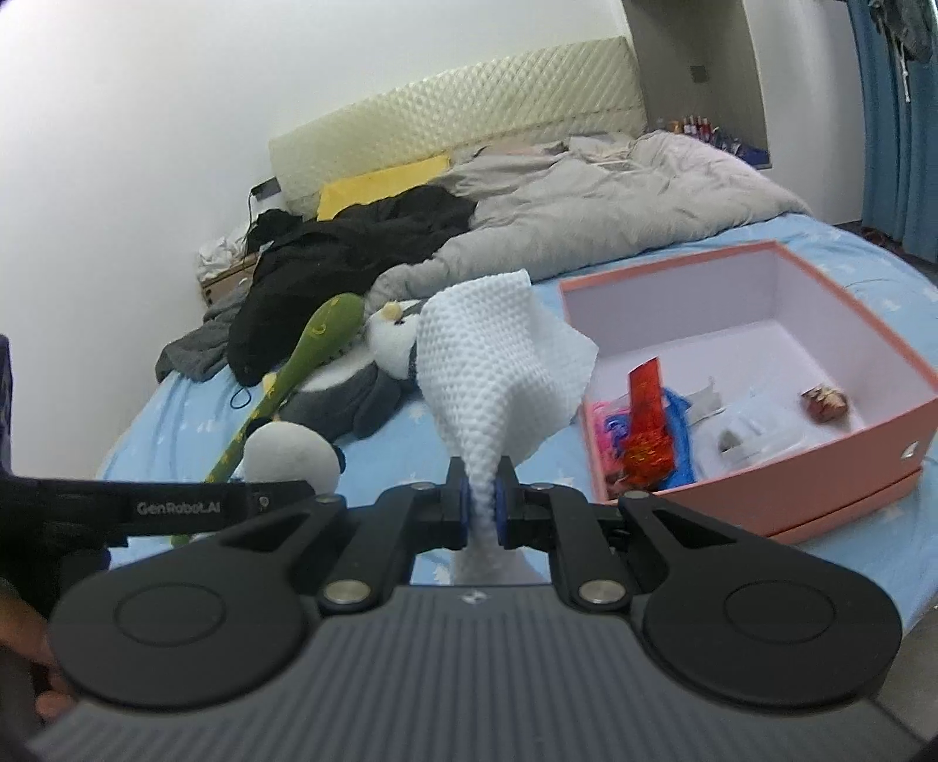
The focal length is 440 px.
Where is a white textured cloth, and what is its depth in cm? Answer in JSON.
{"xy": [503, 371], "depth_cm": 14.2}
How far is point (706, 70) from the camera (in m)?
1.577
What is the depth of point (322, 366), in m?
0.568
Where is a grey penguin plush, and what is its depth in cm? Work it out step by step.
Location: (353, 395)
Opposite edges: (345, 352), (398, 407)
Apparent size = √((398 - 345)² + (407 - 352)²) = 76 px
Real size ≈ 10.5 cm
Distance from the camera = focal length × real size / apparent size = 440 × 10.5 / 76 = 60.8 cm
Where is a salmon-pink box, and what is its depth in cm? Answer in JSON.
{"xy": [747, 318], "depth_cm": 51.5}
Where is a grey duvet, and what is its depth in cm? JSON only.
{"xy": [620, 220], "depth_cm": 74.6}
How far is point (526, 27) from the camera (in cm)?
159.8
